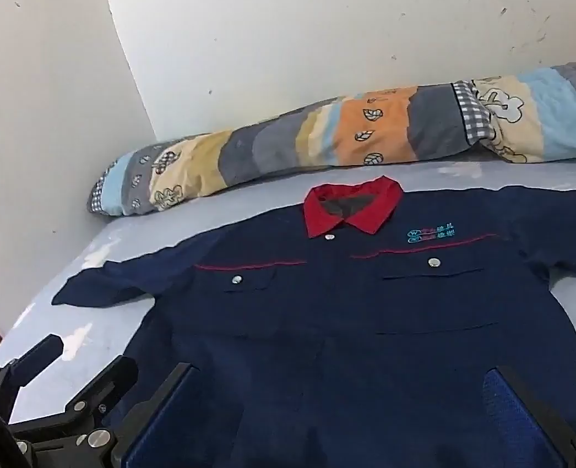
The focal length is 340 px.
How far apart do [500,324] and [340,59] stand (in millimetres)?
1132

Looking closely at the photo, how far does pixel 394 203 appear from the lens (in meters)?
0.526

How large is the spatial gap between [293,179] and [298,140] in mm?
100

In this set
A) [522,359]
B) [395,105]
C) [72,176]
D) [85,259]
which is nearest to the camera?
[522,359]

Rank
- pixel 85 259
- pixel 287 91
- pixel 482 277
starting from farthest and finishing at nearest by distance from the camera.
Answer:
1. pixel 287 91
2. pixel 85 259
3. pixel 482 277

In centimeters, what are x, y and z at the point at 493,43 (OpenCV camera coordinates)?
(68.7, -71.0, 90.1)

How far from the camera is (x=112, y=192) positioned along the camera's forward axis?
3.442 feet

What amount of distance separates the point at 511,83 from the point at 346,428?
30.33 inches

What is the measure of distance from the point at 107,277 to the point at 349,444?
648 millimetres

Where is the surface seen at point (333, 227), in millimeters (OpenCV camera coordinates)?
(71, -11, 531)

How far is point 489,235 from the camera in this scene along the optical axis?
37.0 centimetres

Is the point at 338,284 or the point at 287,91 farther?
the point at 287,91

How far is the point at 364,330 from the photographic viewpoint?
310 millimetres

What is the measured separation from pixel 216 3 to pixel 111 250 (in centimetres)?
100.1

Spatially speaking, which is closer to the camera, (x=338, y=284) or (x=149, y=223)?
(x=338, y=284)

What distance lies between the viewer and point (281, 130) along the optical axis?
0.806 metres

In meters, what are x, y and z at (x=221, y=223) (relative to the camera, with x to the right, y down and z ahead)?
(-0.147, -0.025, 0.737)

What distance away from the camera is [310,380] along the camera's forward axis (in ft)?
0.913

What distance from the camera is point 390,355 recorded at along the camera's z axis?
10.68 inches

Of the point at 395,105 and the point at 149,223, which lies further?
the point at 149,223

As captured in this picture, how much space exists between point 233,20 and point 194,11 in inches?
7.62

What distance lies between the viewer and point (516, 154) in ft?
1.796

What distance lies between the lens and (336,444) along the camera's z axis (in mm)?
214
